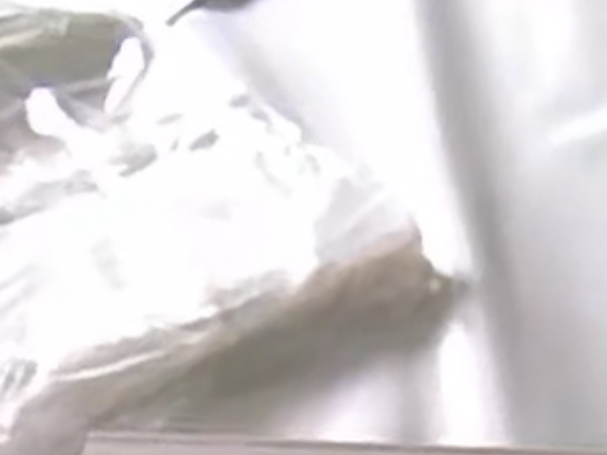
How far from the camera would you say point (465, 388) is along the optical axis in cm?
58.2

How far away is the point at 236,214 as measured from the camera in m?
0.644

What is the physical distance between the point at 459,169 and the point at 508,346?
134 millimetres

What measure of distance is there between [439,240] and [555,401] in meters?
0.118

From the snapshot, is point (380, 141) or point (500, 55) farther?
point (500, 55)

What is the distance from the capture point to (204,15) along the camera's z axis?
83.4cm

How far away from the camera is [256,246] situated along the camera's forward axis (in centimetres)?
62.6

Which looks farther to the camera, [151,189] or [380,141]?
[380,141]

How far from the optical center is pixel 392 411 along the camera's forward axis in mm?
574

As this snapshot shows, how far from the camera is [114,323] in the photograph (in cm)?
59.1

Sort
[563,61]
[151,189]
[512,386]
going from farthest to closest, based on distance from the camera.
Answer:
[563,61] > [151,189] > [512,386]

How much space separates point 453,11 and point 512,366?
31.5 centimetres

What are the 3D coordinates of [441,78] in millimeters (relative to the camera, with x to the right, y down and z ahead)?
(74, -80, 786)

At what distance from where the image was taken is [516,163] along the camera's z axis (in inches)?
28.23

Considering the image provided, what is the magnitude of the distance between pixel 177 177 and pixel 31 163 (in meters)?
0.065

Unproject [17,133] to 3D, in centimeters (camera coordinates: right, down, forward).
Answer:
(-13.0, -4.3, 68.2)

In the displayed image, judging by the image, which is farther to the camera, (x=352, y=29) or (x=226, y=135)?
(x=352, y=29)

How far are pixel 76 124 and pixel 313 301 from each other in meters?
0.152

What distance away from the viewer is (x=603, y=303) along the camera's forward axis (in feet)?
2.083

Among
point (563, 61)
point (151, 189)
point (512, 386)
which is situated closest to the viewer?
point (512, 386)

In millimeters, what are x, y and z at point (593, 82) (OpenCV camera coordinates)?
(158, -79, 785)

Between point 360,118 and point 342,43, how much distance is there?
82 millimetres

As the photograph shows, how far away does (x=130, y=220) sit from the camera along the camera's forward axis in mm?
637
